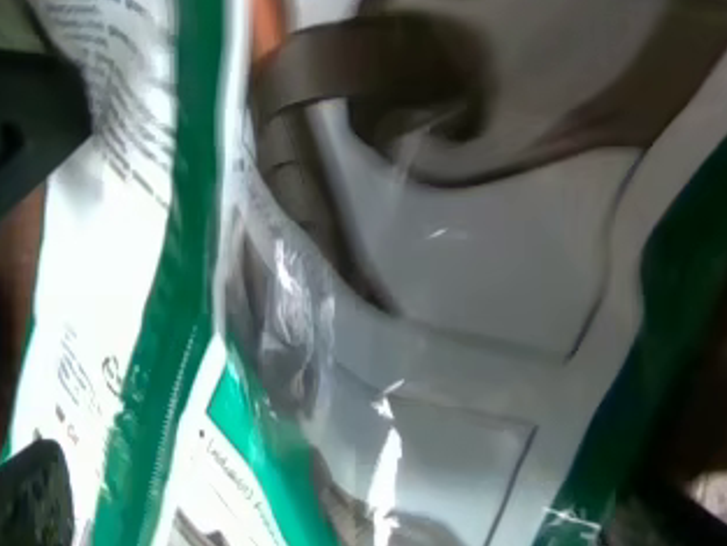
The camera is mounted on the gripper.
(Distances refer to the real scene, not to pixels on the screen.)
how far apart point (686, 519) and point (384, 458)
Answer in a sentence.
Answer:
A string stretched from point (686, 519) to point (384, 458) would measure 34 millimeters.
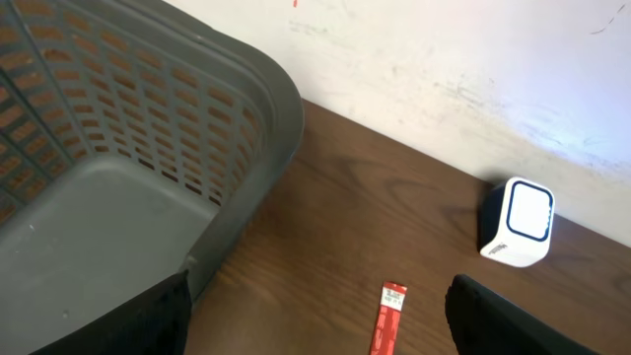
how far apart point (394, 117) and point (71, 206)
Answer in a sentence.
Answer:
A string stretched from point (394, 117) to point (71, 206) would measure 500 millimeters.
